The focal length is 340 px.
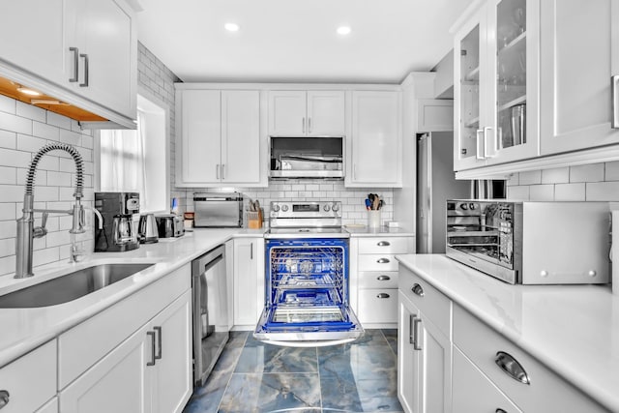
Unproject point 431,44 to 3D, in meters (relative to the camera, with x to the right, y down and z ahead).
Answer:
(0.97, -1.28, 2.71)

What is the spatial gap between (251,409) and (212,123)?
2.55 m

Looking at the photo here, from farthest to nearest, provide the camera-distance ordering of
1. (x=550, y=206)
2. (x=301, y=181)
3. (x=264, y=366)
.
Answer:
(x=301, y=181), (x=264, y=366), (x=550, y=206)

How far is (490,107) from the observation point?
1602 mm

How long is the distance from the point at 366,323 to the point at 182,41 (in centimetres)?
287

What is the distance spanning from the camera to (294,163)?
11.2ft

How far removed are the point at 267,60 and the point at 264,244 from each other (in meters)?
1.63

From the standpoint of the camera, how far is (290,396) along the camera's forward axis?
2146 millimetres

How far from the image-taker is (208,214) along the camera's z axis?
142 inches

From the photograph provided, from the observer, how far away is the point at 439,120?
10.6ft

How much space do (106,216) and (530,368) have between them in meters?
2.20

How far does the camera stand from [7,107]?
1.44 m

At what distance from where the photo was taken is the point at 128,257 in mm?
1901

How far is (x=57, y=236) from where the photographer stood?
5.77 ft

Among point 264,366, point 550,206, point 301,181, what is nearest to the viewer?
point 550,206

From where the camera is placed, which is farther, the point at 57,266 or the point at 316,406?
the point at 316,406

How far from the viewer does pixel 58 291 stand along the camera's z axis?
153 cm

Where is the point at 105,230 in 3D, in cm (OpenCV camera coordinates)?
(-124, 15, 209)

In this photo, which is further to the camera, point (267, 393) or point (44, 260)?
point (267, 393)

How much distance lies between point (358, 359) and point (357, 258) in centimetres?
90

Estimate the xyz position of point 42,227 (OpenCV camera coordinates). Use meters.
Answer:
(-1.15, 0.09, 1.48)

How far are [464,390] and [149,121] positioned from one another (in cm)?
312

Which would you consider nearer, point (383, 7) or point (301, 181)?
point (383, 7)
